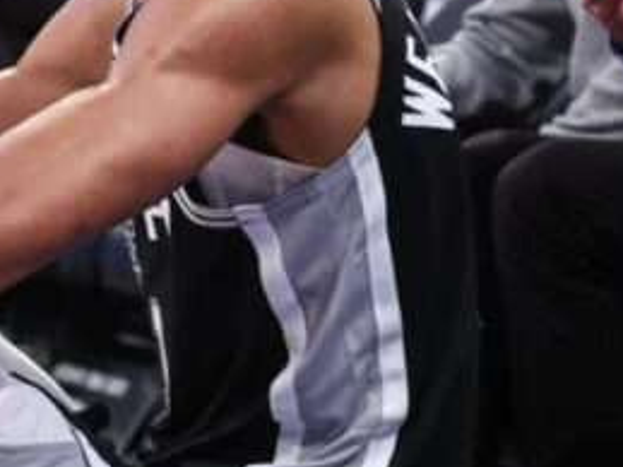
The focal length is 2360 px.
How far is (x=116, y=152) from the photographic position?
1923 mm

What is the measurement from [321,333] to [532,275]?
1.05 m

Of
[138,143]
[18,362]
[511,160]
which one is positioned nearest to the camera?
[138,143]

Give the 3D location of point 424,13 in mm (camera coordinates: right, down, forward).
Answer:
(195, -380, 4064)

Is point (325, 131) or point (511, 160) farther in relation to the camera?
point (511, 160)

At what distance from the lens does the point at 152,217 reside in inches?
88.4

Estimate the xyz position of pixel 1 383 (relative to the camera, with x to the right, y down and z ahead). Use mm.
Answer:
(-289, 140, 2189)

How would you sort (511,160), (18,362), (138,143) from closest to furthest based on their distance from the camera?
(138,143) < (18,362) < (511,160)

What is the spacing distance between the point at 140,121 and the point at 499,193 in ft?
4.23

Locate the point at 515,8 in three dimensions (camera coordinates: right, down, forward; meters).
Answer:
(0.32, -0.35, 3.71)

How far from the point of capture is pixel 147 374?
14.5 ft

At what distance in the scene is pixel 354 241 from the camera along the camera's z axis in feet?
7.02

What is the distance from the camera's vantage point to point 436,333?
220 centimetres

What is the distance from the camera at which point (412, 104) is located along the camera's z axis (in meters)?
2.16

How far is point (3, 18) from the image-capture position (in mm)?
4443

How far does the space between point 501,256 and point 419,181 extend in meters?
1.05

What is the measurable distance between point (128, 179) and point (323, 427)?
0.37 metres

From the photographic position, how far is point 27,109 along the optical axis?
261 centimetres

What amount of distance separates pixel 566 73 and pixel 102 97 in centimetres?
191

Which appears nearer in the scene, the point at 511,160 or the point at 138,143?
the point at 138,143

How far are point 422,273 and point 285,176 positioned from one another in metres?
0.16

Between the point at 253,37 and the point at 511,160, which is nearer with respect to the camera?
the point at 253,37

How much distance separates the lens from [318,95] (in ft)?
6.83
